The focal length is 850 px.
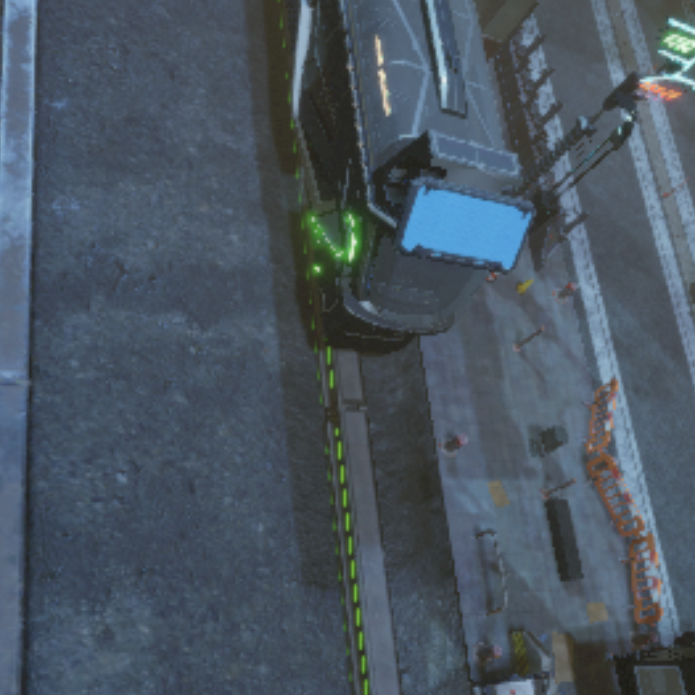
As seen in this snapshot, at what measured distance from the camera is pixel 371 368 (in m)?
19.2

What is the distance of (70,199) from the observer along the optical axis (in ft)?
58.9

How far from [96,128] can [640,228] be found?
1517cm

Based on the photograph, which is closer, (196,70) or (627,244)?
(196,70)

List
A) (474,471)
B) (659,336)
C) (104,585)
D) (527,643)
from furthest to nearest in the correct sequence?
(659,336) → (474,471) → (527,643) → (104,585)

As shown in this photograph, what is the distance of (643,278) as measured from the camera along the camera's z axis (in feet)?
78.1

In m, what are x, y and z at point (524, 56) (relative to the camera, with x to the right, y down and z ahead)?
(4.91, -7.82, 23.57)

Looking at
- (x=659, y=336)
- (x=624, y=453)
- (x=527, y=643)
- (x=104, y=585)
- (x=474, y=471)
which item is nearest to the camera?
(x=104, y=585)

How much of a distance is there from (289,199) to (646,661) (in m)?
12.9

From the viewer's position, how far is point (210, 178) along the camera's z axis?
19799mm

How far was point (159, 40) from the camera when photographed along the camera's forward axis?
20900 mm

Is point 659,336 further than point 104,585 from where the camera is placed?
Yes

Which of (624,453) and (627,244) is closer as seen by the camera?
(624,453)

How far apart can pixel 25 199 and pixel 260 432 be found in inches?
247

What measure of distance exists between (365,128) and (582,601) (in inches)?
430

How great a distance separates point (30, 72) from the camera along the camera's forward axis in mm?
17995

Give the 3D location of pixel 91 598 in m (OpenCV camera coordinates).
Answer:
(-4.41, 4.41, 14.67)

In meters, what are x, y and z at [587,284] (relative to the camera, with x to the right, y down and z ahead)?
(6.52, -1.63, 22.57)

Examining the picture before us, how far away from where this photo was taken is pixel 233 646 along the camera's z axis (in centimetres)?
1535

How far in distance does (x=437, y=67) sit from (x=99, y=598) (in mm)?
11361

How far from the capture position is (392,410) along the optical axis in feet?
61.6

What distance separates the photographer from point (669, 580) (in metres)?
19.4

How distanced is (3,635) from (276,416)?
6761 millimetres
